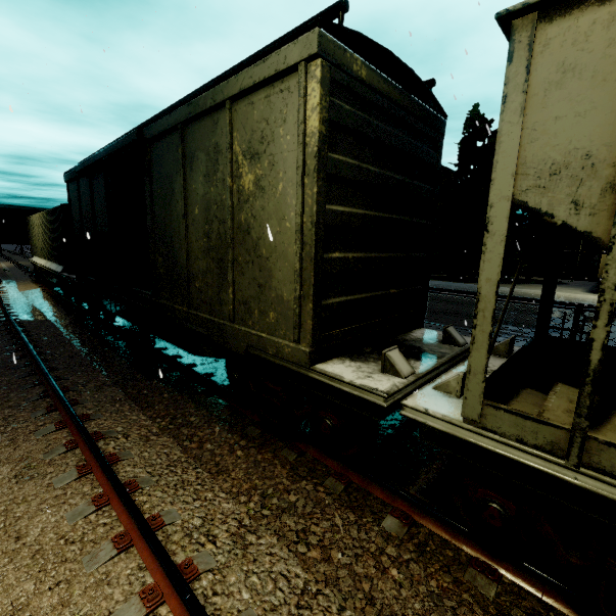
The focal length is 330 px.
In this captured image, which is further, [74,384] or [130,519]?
[74,384]

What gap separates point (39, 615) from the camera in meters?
2.47

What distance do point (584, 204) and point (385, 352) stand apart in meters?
2.12

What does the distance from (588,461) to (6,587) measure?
14.8 ft

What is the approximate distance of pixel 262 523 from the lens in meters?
3.47

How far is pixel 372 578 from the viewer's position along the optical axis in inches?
114

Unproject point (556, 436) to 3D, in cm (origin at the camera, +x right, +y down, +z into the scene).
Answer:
(168, 87, 224)

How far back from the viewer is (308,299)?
3620 millimetres

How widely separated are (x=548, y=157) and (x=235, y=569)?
4017 mm

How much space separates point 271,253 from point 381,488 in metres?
3.03

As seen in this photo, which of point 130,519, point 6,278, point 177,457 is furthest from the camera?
point 6,278

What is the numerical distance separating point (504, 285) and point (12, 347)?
1262 inches

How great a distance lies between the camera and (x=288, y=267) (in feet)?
12.4

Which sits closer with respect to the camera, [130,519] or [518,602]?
[518,602]

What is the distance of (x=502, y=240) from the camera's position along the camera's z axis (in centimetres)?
231

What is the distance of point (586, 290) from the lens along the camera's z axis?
87.3ft

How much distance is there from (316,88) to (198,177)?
96.2 inches

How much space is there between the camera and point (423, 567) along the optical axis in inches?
117

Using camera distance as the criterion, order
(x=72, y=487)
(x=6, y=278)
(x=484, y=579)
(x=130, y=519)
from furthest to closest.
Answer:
(x=6, y=278) > (x=72, y=487) > (x=130, y=519) > (x=484, y=579)

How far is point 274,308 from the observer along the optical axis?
13.3 feet

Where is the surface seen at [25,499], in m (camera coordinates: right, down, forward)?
(-3.14, 2.11, 3.56)

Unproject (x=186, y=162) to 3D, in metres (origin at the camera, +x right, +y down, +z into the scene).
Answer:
(-1.92, -2.29, 5.12)

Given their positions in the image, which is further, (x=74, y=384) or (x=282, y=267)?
(x=74, y=384)
